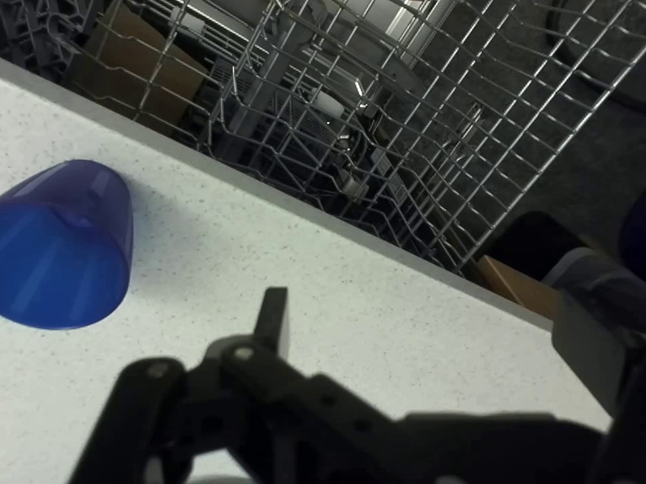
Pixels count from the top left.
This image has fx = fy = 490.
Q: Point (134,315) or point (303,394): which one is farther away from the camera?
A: point (134,315)
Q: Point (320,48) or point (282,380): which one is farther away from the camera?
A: point (320,48)
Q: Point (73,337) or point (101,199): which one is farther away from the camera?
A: point (73,337)
